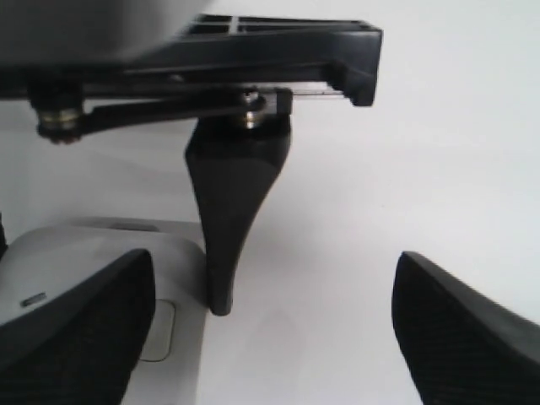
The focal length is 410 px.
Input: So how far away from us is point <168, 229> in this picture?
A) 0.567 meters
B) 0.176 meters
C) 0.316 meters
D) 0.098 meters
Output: B
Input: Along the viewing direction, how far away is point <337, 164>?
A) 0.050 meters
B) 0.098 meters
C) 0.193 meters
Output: C
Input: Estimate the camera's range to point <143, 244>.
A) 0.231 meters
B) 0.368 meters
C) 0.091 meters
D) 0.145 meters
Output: D
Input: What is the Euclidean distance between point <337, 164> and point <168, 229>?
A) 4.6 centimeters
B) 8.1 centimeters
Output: B
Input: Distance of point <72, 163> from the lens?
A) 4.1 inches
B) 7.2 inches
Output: B
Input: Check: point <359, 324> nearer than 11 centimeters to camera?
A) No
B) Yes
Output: A
